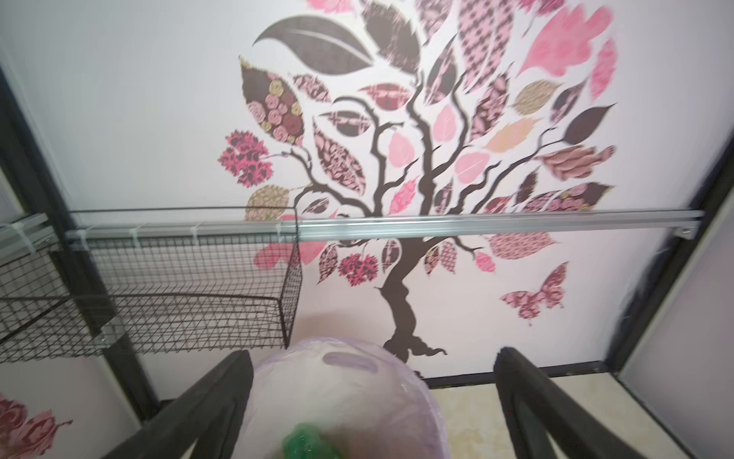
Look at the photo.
tool-frame move to the lilac bag at pixel (337, 384) (cm): left: 5.1, then down: 32.5, then forward: 19.8
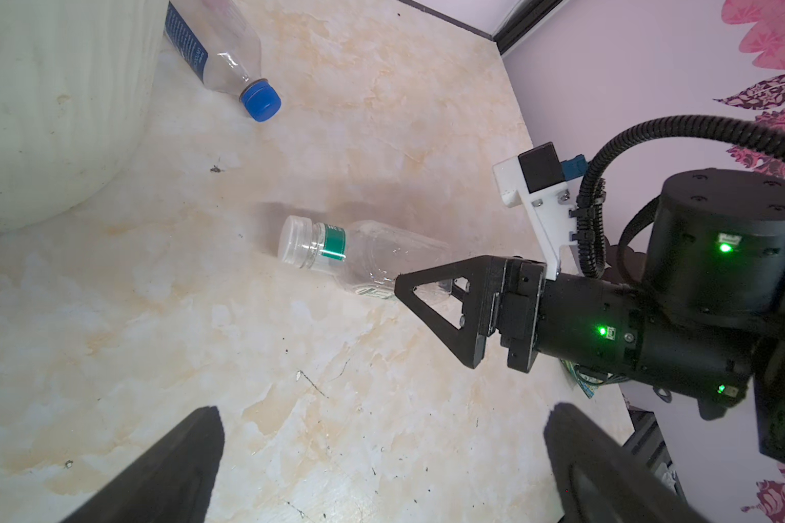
tool-frame move to the blue-capped bottle at pixel (210, 33) (cm): left: 13.8, then up: 9.7, then forward: 26.3
